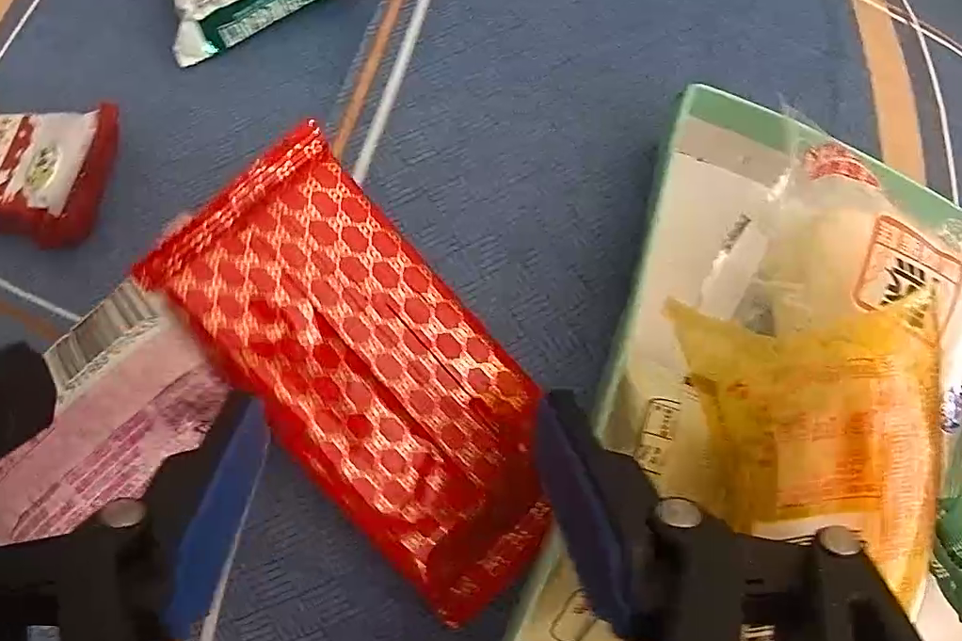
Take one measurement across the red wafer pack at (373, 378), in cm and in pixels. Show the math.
Physical size ≈ 5.3 cm
Edges: (291, 451), (459, 303)
Size in the image = √((459 - 291)² + (451 - 303)²) = 224 px
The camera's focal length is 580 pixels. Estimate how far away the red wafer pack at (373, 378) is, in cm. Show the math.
Distance from the camera = focal length · physical size / size in the image = 580 · 5.3 / 224 = 13.7 cm
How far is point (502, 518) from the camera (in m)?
0.12
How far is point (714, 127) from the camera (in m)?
0.15
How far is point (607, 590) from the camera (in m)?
0.07
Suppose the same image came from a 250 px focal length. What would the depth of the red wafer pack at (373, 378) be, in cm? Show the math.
Distance from the camera = focal length · physical size / size in the image = 250 · 5.3 / 224 = 5.9 cm
